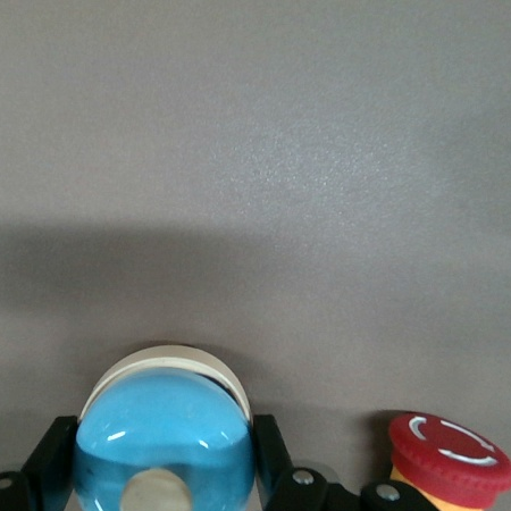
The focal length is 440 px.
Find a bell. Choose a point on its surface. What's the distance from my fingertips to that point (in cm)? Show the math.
Where the fingertips would meet: at (164, 434), depth ≈ 16.4 cm
Bell: at (162, 443), depth ≈ 11.9 cm
Forward = object depth - fingertip depth = 11.9 - 16.4 = -4.5 cm
Right of the fingertips ≈ 0.3 cm
Down from the fingertips ≈ -1.4 cm
Total distance = sqrt(forward^2 + right^2 + down^2) = sqrt((-4.5)^2 + 0.3^2 + (-1.4)^2) = 4.7 cm
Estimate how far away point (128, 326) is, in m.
0.162
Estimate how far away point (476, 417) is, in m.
0.163
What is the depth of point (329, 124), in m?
0.152
